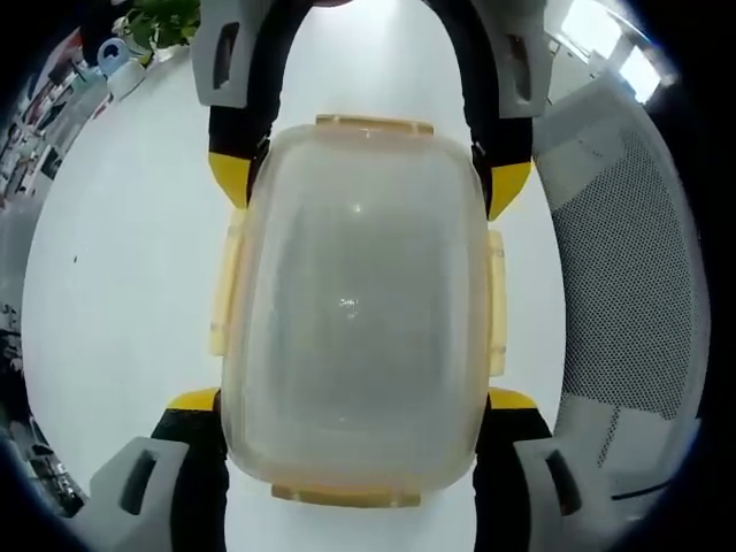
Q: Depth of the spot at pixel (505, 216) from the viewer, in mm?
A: About 180 millimetres
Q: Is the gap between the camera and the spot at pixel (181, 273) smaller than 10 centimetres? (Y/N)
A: N
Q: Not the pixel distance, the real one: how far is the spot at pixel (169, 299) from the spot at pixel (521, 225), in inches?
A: About 12.1 inches
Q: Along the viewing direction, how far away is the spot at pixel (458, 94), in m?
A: About 0.219 metres
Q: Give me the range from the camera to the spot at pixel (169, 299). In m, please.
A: About 0.156 metres
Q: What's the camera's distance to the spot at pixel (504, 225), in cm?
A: About 17.7 centimetres
